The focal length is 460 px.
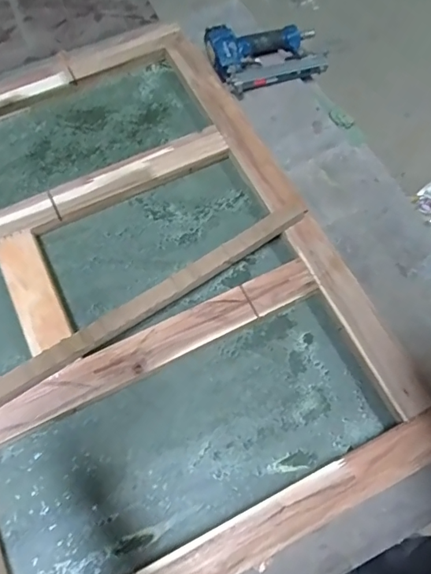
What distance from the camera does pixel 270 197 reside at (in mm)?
685

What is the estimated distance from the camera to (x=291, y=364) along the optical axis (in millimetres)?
607

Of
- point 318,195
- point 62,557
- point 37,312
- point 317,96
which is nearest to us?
point 62,557

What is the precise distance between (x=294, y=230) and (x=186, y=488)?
372 mm

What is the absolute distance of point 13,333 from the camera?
0.627 meters

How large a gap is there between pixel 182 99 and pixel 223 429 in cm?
54.8

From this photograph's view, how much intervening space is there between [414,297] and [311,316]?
0.527 ft

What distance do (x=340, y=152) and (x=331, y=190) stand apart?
7.6 centimetres

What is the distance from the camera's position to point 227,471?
0.558 meters

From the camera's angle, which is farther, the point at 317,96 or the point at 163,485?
the point at 317,96

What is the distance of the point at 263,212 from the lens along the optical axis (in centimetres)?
69.9

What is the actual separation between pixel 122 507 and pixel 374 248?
0.501m

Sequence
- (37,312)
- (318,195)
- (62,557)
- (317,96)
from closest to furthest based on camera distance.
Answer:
(62,557), (37,312), (318,195), (317,96)

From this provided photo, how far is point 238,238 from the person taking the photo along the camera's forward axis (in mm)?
628

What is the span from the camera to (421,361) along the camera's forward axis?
2.048 ft

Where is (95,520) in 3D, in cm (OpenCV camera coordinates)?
(-14.1, 27.5, 54.1)

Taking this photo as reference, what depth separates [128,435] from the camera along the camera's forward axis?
0.575 m

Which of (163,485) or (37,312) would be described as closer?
(163,485)

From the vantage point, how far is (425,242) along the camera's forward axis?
2.284 ft

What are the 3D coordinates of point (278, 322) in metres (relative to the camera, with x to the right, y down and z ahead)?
(0.086, 0.049, 0.630)

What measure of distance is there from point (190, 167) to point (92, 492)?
481 mm

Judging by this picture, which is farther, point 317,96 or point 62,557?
point 317,96

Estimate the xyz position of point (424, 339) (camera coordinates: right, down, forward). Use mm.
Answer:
(291, 74, 638)
